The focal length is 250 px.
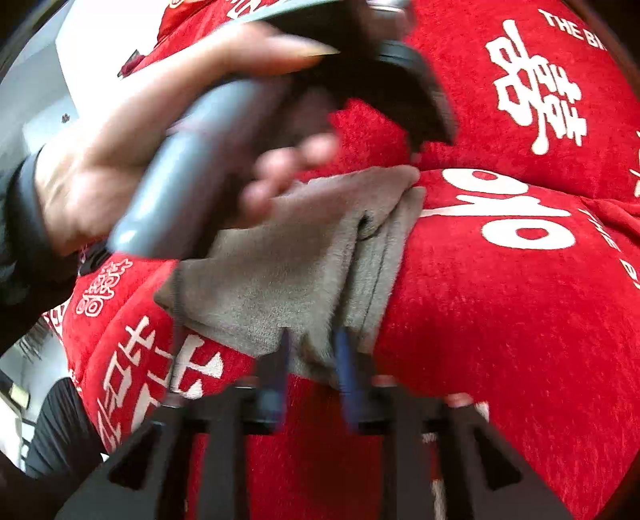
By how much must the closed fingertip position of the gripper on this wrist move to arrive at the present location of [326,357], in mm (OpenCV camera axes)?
(6, 10, 0)

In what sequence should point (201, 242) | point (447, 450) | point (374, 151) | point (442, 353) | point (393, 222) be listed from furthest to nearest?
point (374, 151)
point (393, 222)
point (442, 353)
point (201, 242)
point (447, 450)

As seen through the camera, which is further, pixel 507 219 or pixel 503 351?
pixel 507 219

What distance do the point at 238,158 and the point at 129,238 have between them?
49 mm

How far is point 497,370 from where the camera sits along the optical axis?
10.0 centimetres

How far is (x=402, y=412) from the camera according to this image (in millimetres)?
63

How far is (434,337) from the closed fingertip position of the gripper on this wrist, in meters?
0.071

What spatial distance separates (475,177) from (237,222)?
1.048 ft

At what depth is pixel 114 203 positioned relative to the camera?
0.068 m

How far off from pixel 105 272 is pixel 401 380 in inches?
25.81

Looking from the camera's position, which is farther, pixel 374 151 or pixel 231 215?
pixel 374 151

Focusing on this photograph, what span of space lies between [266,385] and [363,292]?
9.1 centimetres

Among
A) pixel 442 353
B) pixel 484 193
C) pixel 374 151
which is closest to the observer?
pixel 442 353

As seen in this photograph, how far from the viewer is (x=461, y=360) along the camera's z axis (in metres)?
0.114

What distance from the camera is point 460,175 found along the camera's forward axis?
0.899ft

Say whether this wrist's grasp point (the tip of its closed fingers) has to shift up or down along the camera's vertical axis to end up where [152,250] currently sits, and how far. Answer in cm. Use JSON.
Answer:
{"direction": "up", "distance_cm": 4.4}

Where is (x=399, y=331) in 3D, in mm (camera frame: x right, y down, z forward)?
(53, 36, 145)

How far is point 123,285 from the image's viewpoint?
1.276ft

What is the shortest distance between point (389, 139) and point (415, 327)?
0.276 meters

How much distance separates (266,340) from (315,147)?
4.50 inches

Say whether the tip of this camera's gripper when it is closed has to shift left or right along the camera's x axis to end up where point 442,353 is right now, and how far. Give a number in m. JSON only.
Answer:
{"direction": "right", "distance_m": 0.072}

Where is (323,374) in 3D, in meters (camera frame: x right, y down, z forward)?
(0.006, 0.059, 0.135)

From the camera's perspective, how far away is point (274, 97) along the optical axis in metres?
0.082

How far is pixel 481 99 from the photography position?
0.660 feet

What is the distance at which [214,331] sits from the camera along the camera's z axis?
0.179 meters

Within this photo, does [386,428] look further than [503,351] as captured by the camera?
No

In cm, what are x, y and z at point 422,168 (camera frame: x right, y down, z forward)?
(15.9, -15.3, 31.4)
